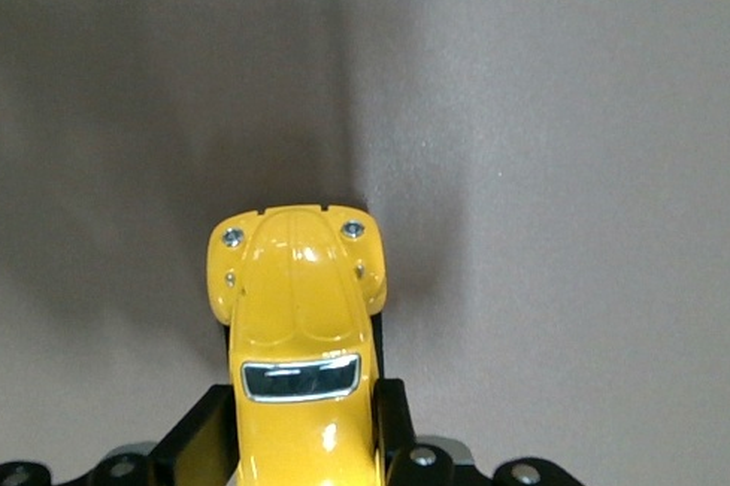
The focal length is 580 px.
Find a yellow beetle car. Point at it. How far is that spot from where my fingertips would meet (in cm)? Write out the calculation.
Where the fingertips would meet: pixel (304, 406), depth ≈ 16.4 cm
Yellow beetle car: pixel (294, 272), depth ≈ 14.0 cm
Forward = object depth − fingertip depth = 14.0 − 16.4 = -2.4 cm
Right of the fingertips ≈ -0.1 cm
Down from the fingertips ≈ -4.1 cm
Straight-line distance = √(forward² + right² + down²) = √((-2.4)² + (-0.1)² + (-4.1)²) = 4.8 cm
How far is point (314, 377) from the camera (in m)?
0.134
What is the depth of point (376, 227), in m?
0.152
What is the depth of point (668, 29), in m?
0.154
